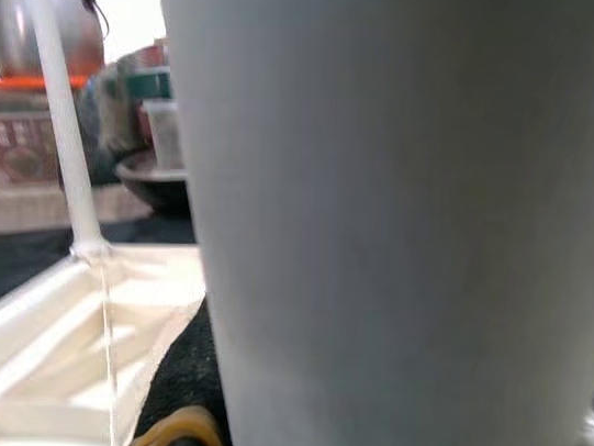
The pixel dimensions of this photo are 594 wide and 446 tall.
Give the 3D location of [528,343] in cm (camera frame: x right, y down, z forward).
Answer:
(2.8, 1.5, 5.3)

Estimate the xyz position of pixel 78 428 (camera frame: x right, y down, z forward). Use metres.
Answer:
(-0.167, 0.157, 0.346)

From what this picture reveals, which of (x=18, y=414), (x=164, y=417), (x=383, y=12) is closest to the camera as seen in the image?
(x=383, y=12)

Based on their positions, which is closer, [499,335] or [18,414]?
[499,335]

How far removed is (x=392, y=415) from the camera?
0.06 metres

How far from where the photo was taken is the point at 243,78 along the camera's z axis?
48 millimetres

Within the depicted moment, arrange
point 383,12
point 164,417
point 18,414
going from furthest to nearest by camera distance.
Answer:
point 18,414 → point 164,417 → point 383,12

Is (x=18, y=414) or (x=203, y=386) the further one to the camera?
(x=18, y=414)

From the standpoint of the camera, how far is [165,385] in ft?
0.23

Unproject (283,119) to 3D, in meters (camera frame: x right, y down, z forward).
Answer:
(-0.001, -0.011, 0.047)

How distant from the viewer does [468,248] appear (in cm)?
4.7

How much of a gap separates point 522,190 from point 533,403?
0.03 meters

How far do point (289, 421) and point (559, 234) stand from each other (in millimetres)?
42

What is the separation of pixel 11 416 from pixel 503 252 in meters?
0.42

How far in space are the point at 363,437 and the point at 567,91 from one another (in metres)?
0.05

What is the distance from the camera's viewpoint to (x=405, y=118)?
43mm

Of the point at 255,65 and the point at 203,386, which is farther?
the point at 203,386

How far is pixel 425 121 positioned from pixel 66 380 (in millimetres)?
433

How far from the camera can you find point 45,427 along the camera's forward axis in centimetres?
35.0

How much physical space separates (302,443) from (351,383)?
0.01 m

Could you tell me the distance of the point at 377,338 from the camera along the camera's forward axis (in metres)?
0.05

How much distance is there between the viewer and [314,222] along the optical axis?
0.164 ft

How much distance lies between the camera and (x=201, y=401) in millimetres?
68
